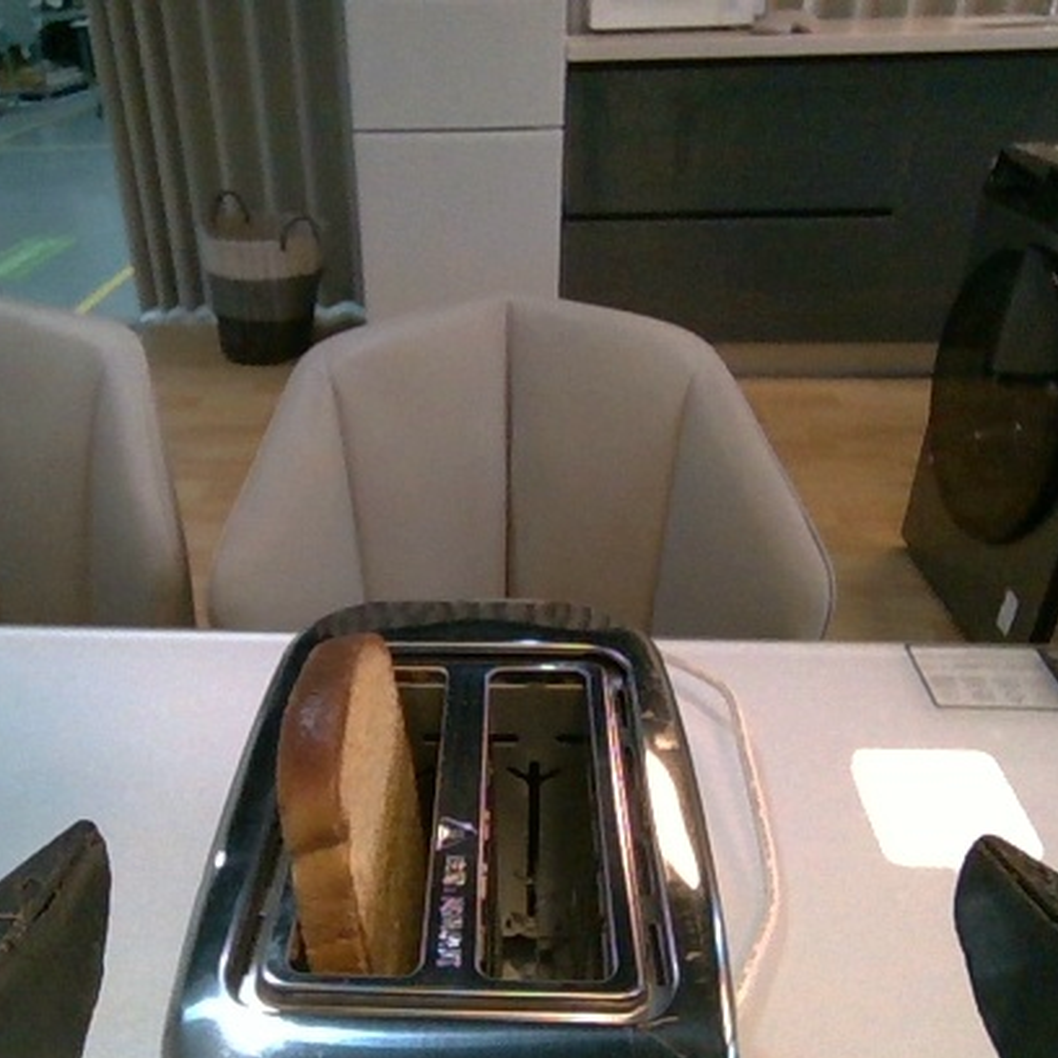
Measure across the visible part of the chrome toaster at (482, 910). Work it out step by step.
Real size ≈ 15.3 cm
Endpoints: (195, 910), (719, 910)
Size in pixels = 719 - 195 = 524 px
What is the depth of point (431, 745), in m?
0.415
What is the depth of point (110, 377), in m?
0.907
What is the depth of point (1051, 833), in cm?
58.9
